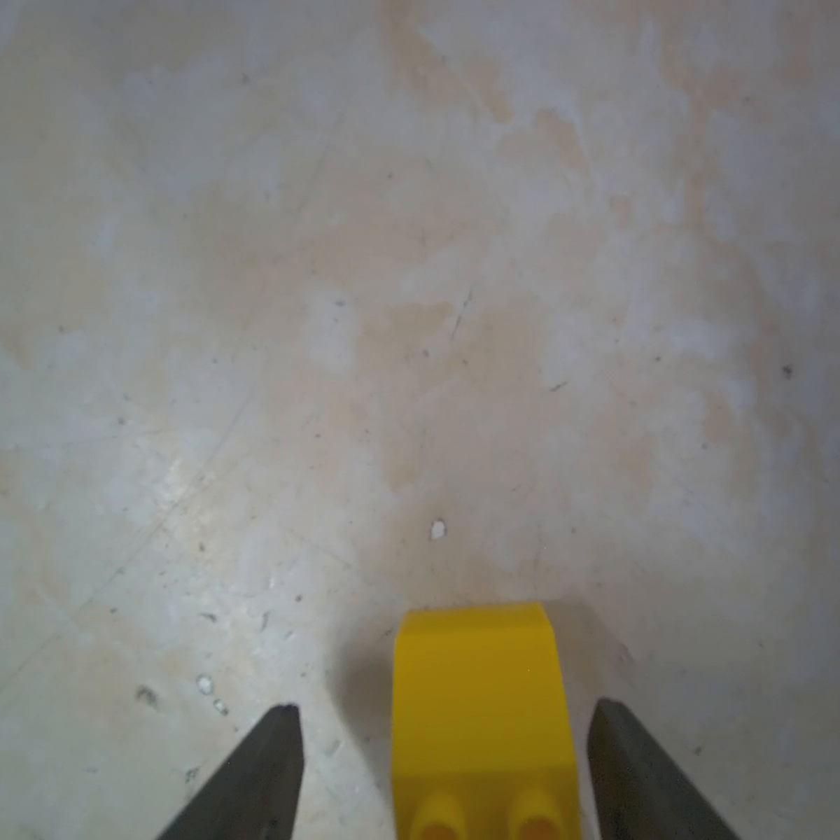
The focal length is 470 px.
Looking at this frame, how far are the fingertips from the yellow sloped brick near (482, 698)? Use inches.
around 0.6 in
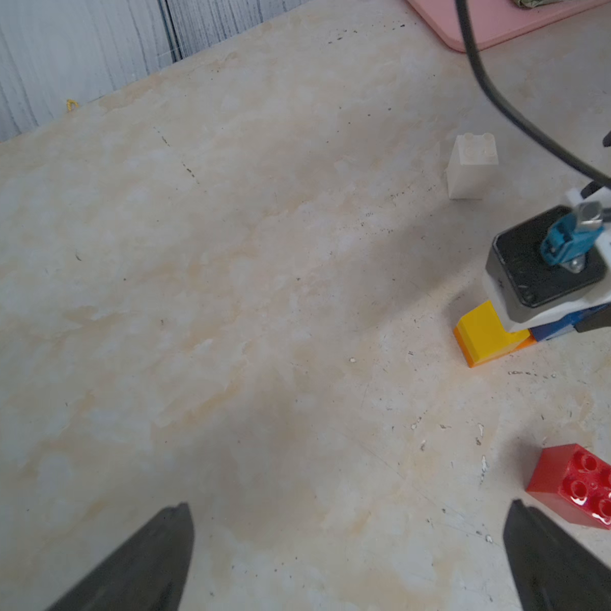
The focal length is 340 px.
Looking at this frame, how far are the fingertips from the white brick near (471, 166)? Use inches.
around 10.6 in
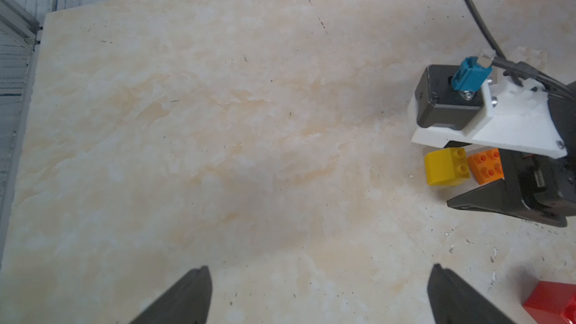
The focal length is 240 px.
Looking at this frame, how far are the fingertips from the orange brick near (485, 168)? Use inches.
around 9.6 in
